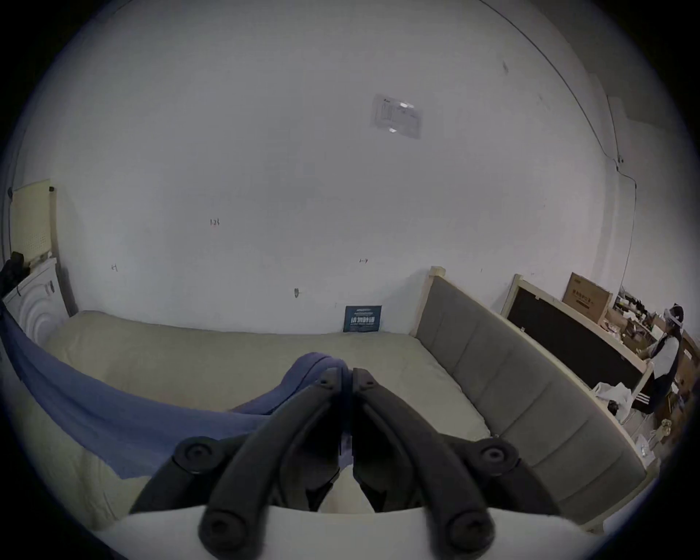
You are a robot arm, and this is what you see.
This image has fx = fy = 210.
Which has more distance from the camera: the point at (172, 313) or the point at (446, 400)?

The point at (172, 313)

So how far away from us is the point at (423, 182) in this picture?

Around 0.792 meters

Which has more distance from the camera: the point at (194, 221) or the point at (375, 329)?

The point at (375, 329)

How far away does the point at (171, 323) sit from the point where this was shot?

Around 0.722 meters

